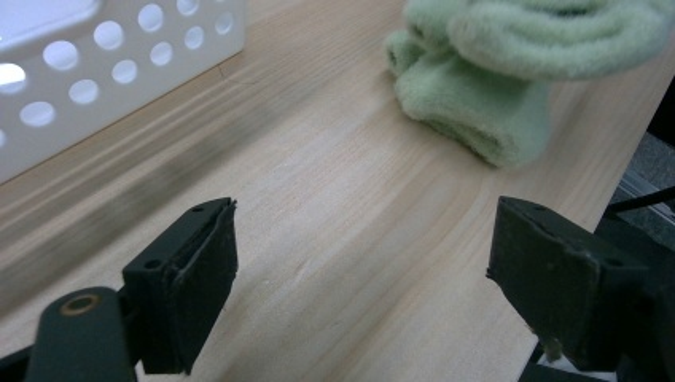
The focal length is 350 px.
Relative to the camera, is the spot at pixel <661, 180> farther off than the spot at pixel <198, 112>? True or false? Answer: true
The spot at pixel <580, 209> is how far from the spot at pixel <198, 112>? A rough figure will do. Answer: approx. 18cm
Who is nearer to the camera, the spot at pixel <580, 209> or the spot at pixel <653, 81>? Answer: the spot at pixel <580, 209>
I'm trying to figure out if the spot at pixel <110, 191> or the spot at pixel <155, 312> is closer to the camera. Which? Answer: the spot at pixel <155, 312>
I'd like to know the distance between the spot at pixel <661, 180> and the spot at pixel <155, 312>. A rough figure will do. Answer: approx. 165cm
